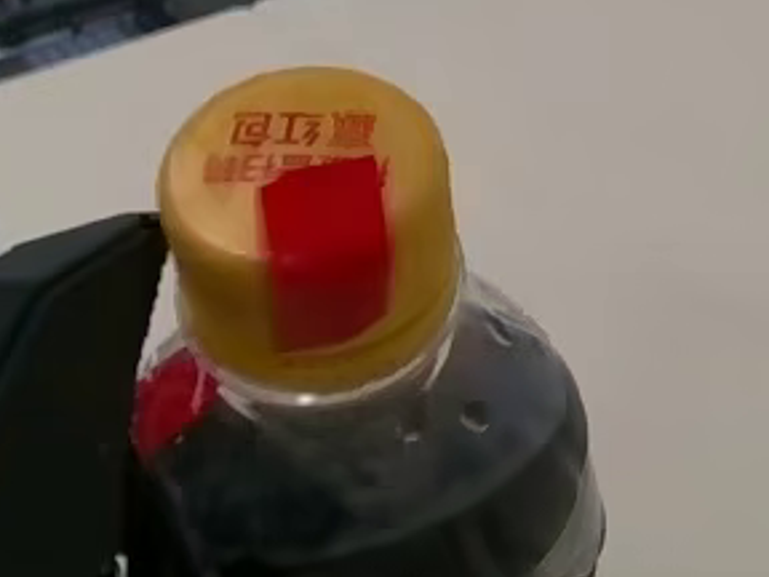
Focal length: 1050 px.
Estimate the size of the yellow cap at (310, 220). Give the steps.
True size: about 3.2 cm
Opposite edges: (280, 70), (344, 390)
Apparent size = sqrt((344 - 280)^2 + (390 - 70)^2) = 326 px
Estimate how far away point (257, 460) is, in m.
0.110
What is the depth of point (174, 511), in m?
0.112
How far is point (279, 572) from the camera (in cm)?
10.8
